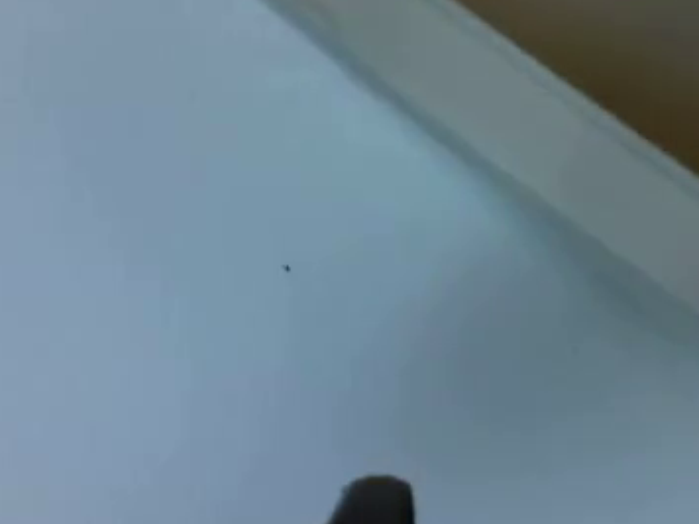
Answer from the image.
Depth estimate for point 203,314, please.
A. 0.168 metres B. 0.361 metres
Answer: B
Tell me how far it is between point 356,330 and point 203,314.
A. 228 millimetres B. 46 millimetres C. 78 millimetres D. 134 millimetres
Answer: B
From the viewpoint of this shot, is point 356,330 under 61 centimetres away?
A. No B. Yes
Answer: B
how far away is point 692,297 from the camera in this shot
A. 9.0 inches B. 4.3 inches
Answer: A
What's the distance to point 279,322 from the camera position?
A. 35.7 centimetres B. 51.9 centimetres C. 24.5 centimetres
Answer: A
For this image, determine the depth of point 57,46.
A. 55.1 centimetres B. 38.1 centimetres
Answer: B
